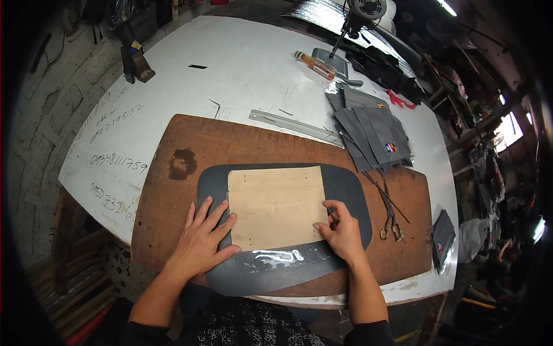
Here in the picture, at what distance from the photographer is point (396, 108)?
2.283ft

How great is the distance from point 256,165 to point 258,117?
0.16 meters

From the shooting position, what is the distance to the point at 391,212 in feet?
1.45

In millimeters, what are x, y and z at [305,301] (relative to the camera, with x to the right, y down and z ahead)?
(63, 293, 338)

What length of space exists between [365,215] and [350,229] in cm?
14.2

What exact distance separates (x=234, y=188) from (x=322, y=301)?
13.53 inches

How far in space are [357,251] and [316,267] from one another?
10.1 cm

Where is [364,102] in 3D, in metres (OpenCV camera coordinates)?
(0.314, -0.274, 0.562)

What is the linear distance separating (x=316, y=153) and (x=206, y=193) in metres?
0.29

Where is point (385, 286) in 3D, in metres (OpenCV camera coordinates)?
(0.318, 0.330, 0.382)

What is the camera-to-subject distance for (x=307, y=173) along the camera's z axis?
0.42 meters

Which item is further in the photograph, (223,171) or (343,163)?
(343,163)

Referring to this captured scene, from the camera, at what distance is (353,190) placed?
447 millimetres

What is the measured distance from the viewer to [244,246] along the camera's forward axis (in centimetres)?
34.0

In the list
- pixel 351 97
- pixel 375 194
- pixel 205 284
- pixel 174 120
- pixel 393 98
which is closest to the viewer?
pixel 205 284

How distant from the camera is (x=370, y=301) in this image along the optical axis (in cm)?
28.1

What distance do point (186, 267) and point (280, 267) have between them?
7.46 inches

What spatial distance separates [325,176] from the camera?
44.2 cm

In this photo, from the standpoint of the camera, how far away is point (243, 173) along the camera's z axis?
1.271 ft

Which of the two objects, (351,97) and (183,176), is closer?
(183,176)

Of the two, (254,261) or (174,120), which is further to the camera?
(174,120)

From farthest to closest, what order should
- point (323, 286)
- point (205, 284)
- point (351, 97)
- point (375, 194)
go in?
point (351, 97) > point (375, 194) > point (323, 286) > point (205, 284)

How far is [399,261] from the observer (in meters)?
0.40
